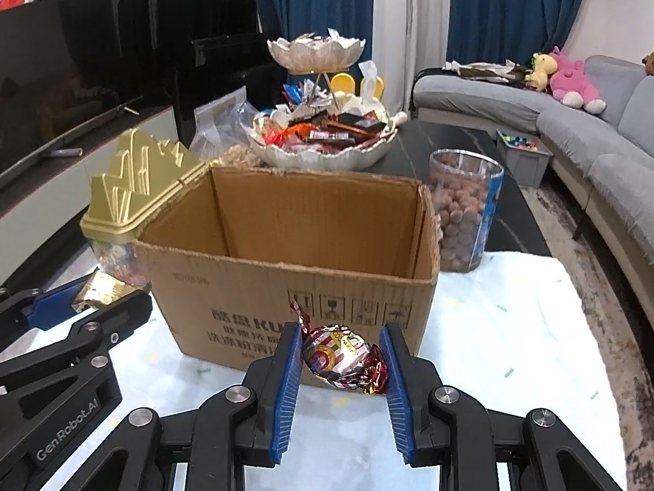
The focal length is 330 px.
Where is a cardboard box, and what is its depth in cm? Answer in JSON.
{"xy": [251, 240], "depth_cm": 38.5}
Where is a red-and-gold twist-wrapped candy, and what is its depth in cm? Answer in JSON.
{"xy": [337, 356], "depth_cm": 10.3}
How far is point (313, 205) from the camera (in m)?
0.34
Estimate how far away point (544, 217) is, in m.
1.31
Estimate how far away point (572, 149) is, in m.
1.14
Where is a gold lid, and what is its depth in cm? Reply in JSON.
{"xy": [147, 172], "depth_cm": 37.5}
